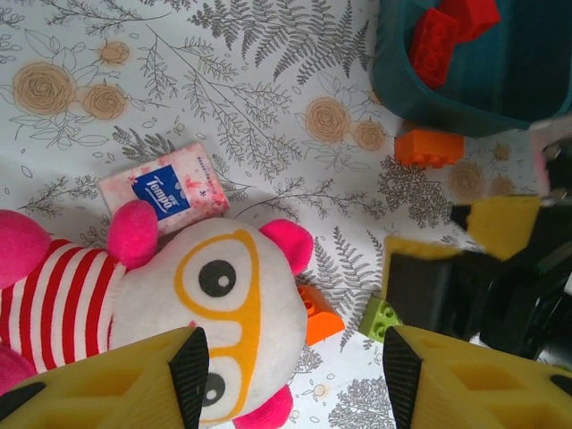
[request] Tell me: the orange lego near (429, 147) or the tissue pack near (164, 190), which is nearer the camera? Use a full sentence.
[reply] Of the orange lego near (429, 147) and the tissue pack near (164, 190), the shallower in depth is the tissue pack.
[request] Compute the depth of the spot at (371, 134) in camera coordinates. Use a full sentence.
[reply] In camera coordinates, the spot at (371, 134) has a depth of 308 mm.
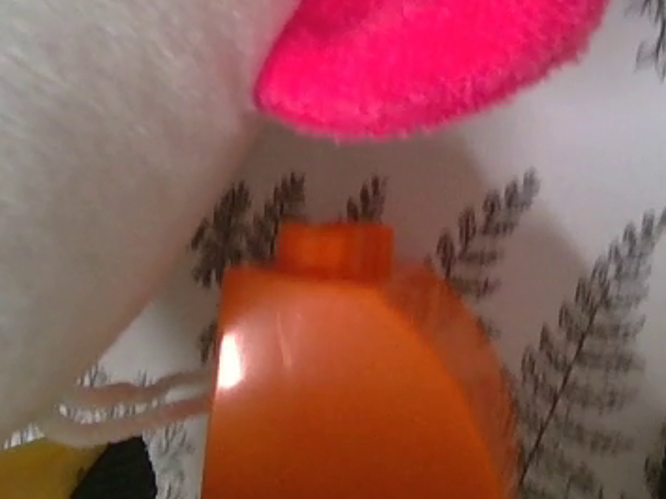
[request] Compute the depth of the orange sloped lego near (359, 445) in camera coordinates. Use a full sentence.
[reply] In camera coordinates, the orange sloped lego near (359, 445) has a depth of 76 mm.
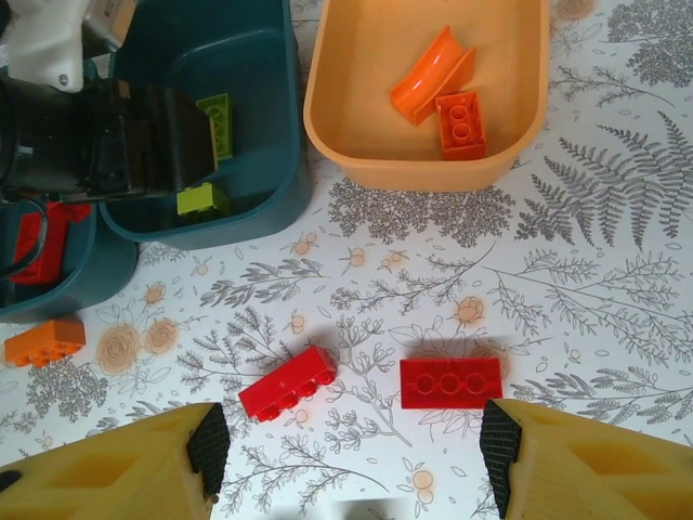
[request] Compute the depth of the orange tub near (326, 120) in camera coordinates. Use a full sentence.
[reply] In camera coordinates, the orange tub near (326, 120) has a depth of 328 mm.
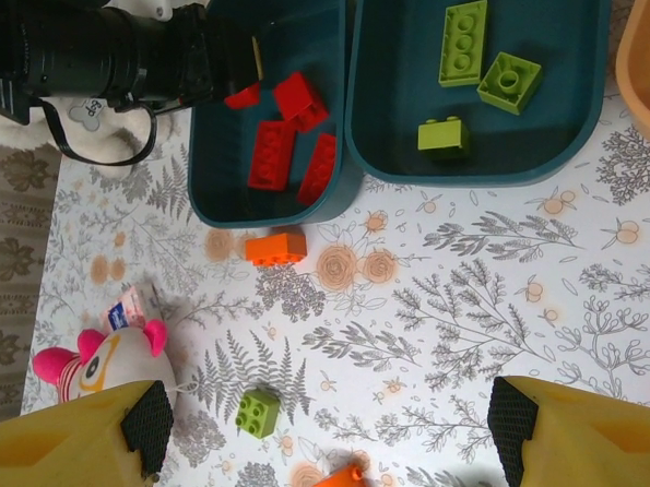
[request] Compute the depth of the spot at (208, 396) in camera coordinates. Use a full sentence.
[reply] In camera coordinates, the spot at (208, 396) has a depth of 444 mm.
